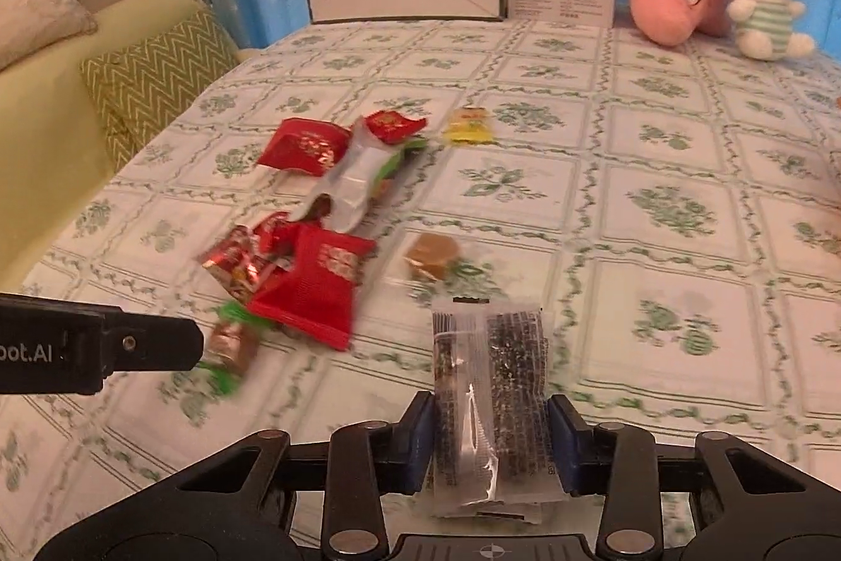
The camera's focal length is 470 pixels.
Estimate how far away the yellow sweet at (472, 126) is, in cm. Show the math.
Real span ≈ 2.9 cm
Opposite edges: (446, 126), (489, 126)
Span in the image = 489 − 446 = 43 px
Depth = focal length × real span ÷ span in the image = 470 × 2.9 ÷ 43 = 31.7 cm
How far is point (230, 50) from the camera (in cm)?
101.7
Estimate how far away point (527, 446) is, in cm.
13.0
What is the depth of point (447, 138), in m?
0.312
